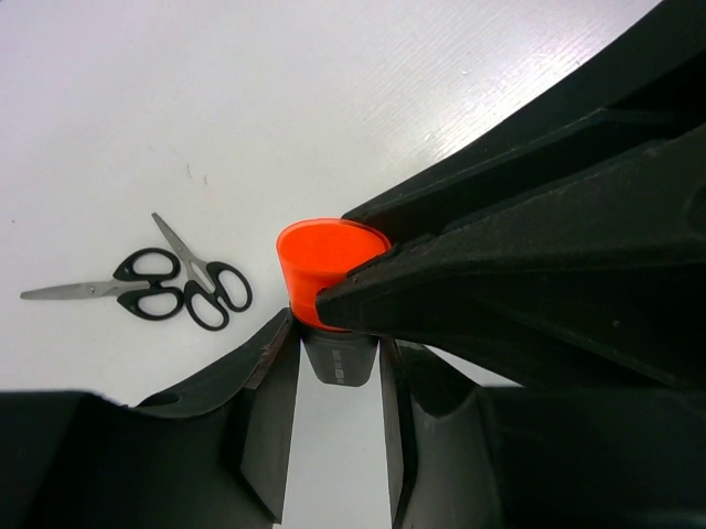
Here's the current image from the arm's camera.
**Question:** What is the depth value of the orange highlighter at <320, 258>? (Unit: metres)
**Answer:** 0.097

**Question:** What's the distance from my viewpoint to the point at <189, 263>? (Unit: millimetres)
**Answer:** 375

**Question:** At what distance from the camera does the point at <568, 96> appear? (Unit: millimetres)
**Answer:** 70

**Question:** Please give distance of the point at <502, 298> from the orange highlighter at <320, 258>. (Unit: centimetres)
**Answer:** 4.0

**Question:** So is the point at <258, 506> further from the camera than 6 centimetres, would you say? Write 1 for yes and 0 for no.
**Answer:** 1

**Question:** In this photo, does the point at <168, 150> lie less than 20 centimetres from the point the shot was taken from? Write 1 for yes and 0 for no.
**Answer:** 0

